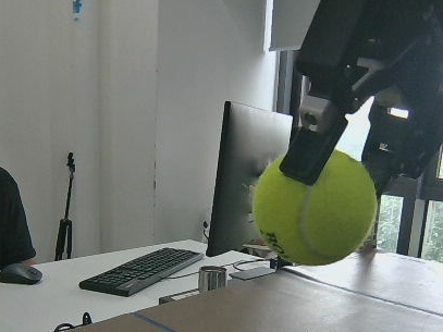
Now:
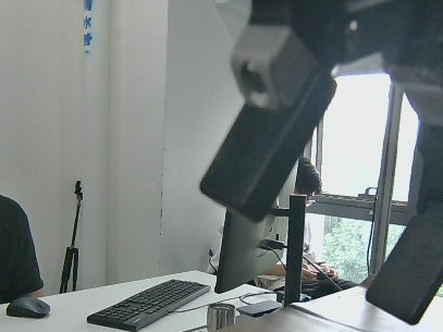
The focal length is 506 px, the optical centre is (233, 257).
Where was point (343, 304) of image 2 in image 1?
[335, 267]
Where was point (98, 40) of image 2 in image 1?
[88, 7]
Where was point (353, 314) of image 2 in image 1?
[345, 276]
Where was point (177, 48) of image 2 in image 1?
[169, 14]
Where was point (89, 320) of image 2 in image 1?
[81, 286]
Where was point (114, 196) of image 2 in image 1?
[107, 167]
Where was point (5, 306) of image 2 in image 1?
out of view
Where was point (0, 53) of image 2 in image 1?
out of view
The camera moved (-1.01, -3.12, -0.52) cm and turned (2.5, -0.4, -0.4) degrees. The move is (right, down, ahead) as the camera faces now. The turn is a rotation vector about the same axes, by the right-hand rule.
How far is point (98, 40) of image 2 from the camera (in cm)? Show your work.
Match in image 1: (88, 7)
Lens distortion: small
Corrected for the turn = (88, 7) rotated by (-2.5, 0.4, 0.4) degrees = (96, 33)
Disparity in y = 33 − 40 = -7 px, too small to triangulate
Depth ≈ 247.1 cm
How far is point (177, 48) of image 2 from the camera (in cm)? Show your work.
Match in image 1: (169, 14)
Lens distortion: small
Corrected for the turn = (169, 14) rotated by (-2.5, 0.4, 0.4) degrees = (175, 40)
Disparity in y = 40 − 48 = -8 px, too small to triangulate
Depth ≈ 236.0 cm
